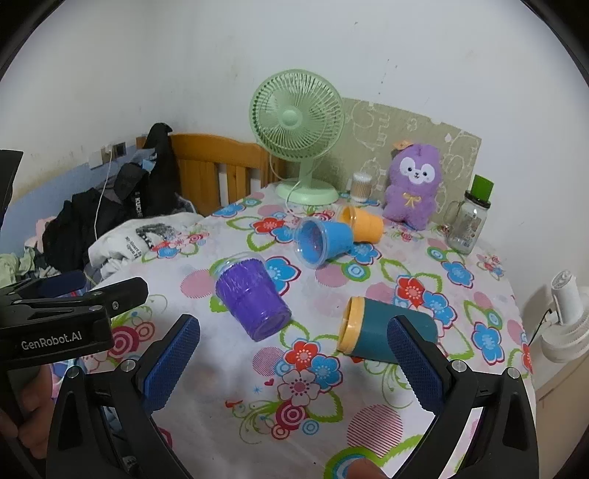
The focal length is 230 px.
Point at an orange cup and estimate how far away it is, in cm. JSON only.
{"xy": [367, 227], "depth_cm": 39.4}
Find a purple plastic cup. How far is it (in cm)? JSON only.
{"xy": [244, 286], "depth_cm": 23.2}
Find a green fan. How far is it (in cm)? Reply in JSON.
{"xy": [295, 110], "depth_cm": 40.2}
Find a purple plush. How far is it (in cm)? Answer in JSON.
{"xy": [416, 170], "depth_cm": 46.7}
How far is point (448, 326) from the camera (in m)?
0.266
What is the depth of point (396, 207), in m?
0.509
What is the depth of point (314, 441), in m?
0.153
